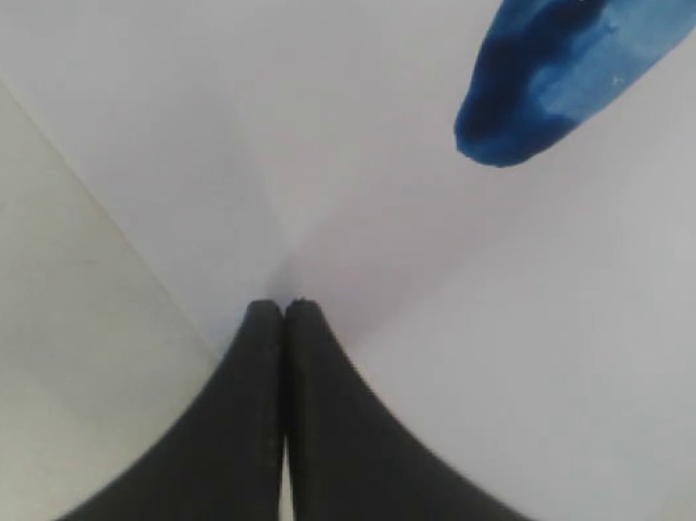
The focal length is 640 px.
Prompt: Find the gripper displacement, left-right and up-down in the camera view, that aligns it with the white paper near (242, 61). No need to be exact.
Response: 1 cm to the left, 5 cm up.

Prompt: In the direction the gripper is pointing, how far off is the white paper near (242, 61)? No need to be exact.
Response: 2 cm.

